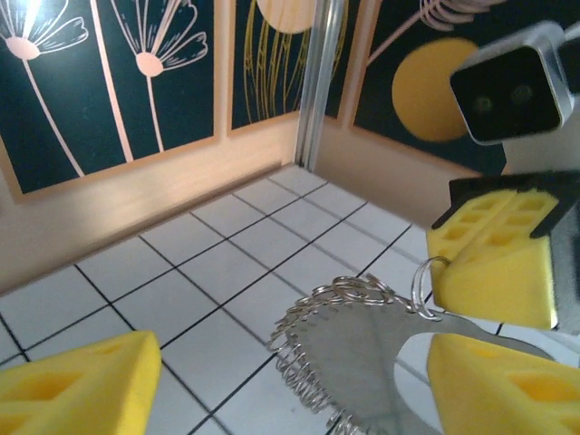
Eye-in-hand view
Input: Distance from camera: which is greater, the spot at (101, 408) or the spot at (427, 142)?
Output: Comparing the spot at (101, 408) with the spot at (427, 142), the object at greater depth is the spot at (427, 142).
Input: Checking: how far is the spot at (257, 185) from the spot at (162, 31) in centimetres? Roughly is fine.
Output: Going straight from the spot at (257, 185) to the spot at (162, 31) covers 34 cm.
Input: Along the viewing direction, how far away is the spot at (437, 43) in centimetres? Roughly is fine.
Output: Relative to the camera, the spot at (437, 43) sits at a depth of 62 cm.
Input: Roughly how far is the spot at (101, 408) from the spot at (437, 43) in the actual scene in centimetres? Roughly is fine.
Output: The vector from the spot at (101, 408) to the spot at (437, 43) has a length of 71 cm.
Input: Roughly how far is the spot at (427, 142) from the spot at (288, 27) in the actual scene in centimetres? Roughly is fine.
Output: The estimated distance from the spot at (288, 27) to the spot at (427, 142) is 34 cm.
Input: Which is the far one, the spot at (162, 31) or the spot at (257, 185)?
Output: Of the pair the spot at (162, 31) and the spot at (257, 185), the one farther out is the spot at (257, 185).
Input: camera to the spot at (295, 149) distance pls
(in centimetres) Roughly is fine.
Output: The estimated depth of the spot at (295, 149) from the camera is 88 cm.
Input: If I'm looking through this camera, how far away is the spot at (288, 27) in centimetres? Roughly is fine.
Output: The depth of the spot at (288, 27) is 67 cm.
